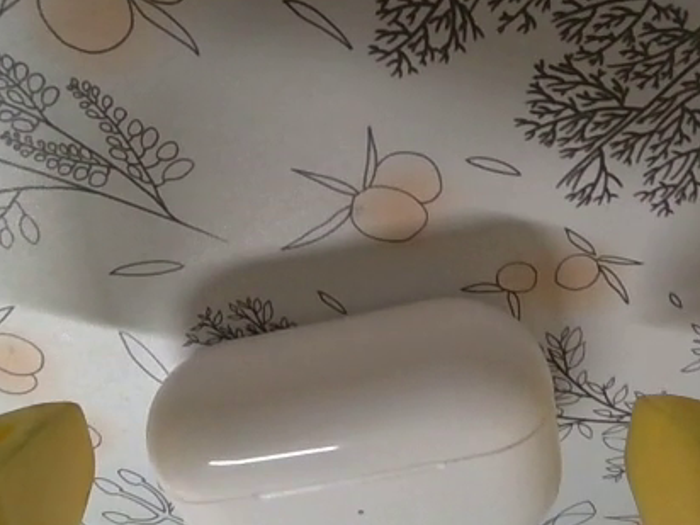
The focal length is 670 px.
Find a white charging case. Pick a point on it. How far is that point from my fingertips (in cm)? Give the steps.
Where the fingertips would meet: at (359, 430), depth ~ 9.3 cm
White charging case: at (386, 437), depth ~ 8.9 cm
Forward = object depth - fingertip depth = 8.9 - 9.3 = -0.4 cm
Right of the fingertips ~ 0.4 cm
Down from the fingertips ~ -0.1 cm
Total distance = sqrt(forward**2 + right**2 + down**2) = sqrt((-0.4)**2 + 0.4**2 + (-0.1)**2) = 0.6 cm
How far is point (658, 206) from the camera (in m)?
0.094
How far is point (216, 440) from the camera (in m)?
0.091
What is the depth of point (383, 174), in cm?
9.2
